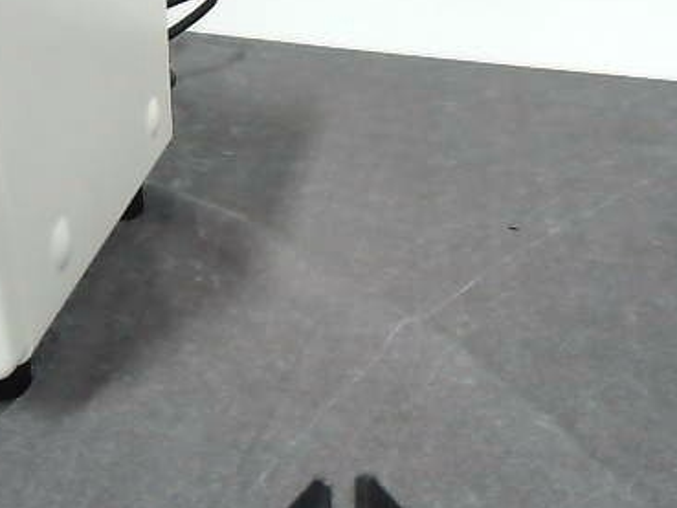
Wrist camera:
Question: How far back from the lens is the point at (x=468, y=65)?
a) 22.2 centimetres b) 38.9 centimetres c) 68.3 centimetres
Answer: c

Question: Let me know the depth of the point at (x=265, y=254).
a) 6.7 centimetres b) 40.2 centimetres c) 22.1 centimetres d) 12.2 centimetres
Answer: b

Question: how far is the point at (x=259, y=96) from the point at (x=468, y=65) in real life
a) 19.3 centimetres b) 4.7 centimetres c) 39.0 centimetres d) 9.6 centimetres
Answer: a

